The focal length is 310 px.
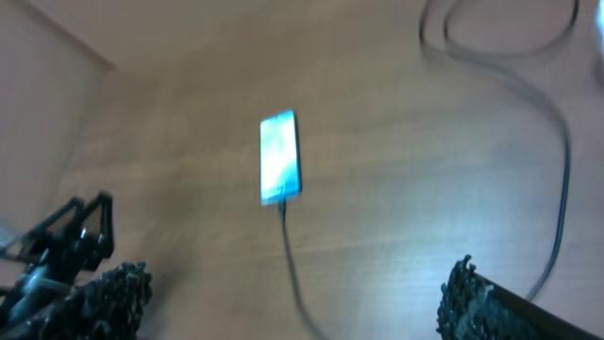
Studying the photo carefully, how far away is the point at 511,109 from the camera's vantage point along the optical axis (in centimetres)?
38.9

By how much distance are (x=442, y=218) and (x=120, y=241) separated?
63.9cm

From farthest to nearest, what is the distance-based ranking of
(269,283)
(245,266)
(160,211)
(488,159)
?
(160,211), (245,266), (269,283), (488,159)

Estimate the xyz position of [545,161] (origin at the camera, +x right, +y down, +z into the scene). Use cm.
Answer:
(28.5, -0.8, 35.0)

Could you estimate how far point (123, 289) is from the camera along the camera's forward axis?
0.08 metres

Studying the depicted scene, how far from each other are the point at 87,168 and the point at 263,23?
2.065 feet

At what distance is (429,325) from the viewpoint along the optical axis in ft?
1.13

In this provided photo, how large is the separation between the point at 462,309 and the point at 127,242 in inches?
27.76

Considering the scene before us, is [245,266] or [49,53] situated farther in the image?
[49,53]

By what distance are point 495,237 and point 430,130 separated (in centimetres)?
16.0

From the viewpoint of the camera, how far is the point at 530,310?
65mm

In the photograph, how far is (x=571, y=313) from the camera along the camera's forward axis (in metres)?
0.29

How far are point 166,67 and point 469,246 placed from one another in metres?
0.84

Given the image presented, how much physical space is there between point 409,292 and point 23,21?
1.20m

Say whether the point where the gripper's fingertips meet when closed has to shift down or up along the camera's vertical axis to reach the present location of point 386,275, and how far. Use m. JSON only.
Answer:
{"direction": "down", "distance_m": 0.099}

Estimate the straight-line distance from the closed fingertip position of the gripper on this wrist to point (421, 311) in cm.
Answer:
32.3

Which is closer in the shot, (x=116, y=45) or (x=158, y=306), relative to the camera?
(x=158, y=306)

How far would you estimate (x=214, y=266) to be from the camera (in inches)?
20.31

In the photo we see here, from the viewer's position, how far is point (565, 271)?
307 mm

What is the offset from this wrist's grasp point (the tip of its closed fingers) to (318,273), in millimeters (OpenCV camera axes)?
(27, 111, 333)

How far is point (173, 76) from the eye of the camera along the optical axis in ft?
2.67

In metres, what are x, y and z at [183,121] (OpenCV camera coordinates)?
(-0.270, -0.111, 0.714)

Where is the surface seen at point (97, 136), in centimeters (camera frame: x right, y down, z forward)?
(-59.1, -9.5, 89.1)

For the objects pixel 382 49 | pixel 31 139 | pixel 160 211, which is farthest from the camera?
pixel 31 139

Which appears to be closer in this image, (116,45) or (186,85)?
(186,85)

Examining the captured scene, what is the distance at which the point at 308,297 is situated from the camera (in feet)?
1.38

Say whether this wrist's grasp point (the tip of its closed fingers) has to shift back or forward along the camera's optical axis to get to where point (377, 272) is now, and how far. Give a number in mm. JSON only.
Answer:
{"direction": "forward", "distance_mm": 297}
